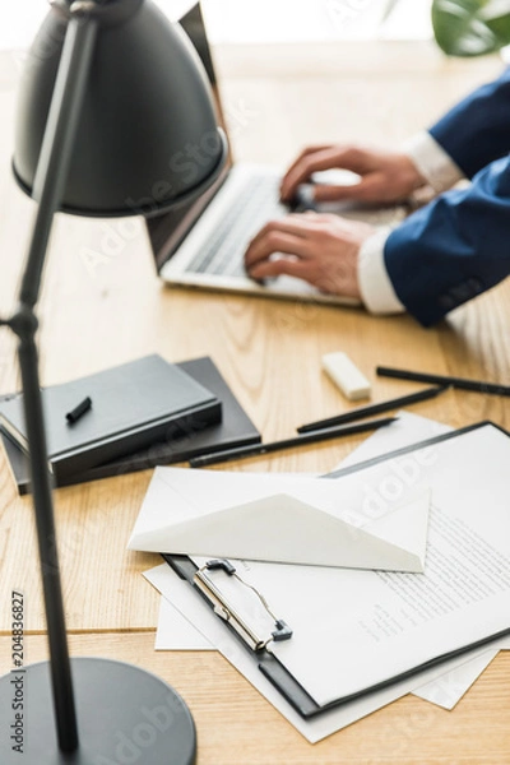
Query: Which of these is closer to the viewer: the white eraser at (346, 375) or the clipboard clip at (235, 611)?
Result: the clipboard clip
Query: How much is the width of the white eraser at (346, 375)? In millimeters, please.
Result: 22 mm
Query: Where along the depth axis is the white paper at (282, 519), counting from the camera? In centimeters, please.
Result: 120.6 cm
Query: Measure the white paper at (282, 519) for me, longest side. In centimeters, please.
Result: 21.0 cm
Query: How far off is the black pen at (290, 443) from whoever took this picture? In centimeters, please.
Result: 131.7 cm
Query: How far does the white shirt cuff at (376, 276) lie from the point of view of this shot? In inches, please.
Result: 58.6 in
